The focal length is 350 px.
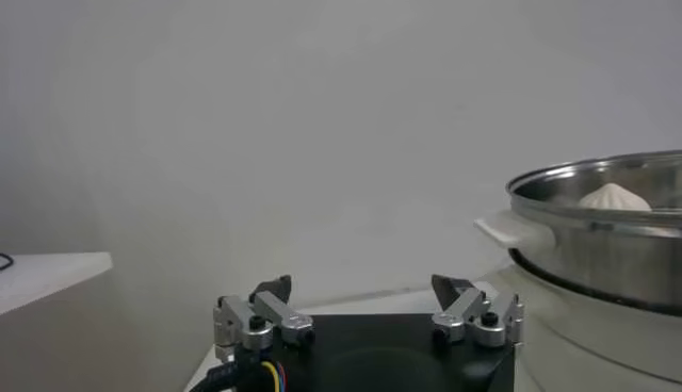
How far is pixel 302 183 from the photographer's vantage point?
2.105ft

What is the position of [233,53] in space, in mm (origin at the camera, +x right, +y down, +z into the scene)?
(-185, -255, 604)

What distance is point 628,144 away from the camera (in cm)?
61.0

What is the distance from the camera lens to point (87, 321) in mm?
708

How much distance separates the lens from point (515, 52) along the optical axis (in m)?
0.588

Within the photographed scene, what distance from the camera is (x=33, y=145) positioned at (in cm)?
64.8

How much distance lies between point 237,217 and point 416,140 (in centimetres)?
35.7

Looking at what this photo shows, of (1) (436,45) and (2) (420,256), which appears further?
(2) (420,256)

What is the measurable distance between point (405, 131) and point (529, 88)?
0.221 meters

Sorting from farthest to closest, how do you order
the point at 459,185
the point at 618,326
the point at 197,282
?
the point at 197,282 > the point at 459,185 > the point at 618,326

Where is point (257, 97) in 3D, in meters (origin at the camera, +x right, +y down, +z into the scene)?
(-0.147, -0.183, 0.616)

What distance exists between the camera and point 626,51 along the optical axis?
0.581 meters

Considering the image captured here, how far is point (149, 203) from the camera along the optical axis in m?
0.658

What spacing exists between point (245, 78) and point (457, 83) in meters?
0.367

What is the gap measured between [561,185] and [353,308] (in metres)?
0.387

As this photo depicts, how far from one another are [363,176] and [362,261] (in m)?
0.161

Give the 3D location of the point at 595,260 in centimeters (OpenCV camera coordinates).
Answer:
(19.7, 4.5, 27.0)

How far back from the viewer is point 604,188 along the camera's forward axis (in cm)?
40.0

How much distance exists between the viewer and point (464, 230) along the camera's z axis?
0.649 meters

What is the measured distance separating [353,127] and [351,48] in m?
0.132

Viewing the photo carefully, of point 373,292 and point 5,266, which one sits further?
point 373,292

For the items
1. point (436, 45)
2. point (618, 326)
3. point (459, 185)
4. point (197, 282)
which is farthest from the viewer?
point (197, 282)

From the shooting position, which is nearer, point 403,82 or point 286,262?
point 403,82
